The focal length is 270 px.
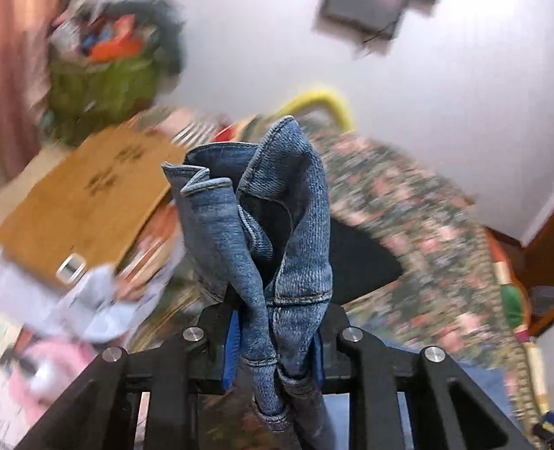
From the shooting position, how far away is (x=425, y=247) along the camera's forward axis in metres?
0.60

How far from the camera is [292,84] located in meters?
1.38

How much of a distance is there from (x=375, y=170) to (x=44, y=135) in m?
1.64

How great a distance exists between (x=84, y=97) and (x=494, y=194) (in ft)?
9.08

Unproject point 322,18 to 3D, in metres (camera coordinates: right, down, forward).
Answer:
(0.240, -1.063, 1.104)

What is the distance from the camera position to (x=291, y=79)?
1.36 m

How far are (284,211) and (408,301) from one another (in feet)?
1.41

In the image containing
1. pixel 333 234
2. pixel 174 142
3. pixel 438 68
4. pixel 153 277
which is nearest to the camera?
pixel 153 277

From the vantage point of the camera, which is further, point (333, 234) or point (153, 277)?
point (333, 234)

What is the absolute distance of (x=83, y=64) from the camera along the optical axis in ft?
2.98

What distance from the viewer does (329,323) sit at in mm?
86

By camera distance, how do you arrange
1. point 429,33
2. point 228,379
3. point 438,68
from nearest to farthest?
point 228,379, point 429,33, point 438,68

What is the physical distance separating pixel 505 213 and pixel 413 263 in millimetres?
2013

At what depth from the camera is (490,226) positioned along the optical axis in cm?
178.3

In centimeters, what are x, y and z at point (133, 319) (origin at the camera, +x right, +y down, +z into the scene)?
(-24.2, 16.2, 39.7)

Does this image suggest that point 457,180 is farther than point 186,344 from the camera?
Yes

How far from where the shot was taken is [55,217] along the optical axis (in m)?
0.43

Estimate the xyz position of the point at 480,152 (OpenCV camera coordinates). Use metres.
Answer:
(1.369, -0.472, 1.411)

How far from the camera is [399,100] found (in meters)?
1.33

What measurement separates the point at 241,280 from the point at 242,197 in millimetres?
29

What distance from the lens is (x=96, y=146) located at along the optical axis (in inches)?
24.60

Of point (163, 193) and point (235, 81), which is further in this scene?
point (235, 81)
